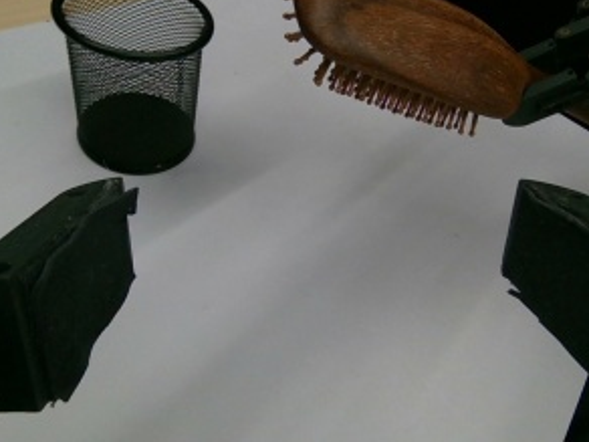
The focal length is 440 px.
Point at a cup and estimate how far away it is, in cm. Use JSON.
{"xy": [132, 69], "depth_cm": 23.9}
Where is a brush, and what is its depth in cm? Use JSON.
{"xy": [408, 43], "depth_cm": 20.5}
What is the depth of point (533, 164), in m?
0.434
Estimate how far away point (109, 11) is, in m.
0.283
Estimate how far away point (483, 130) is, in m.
0.450
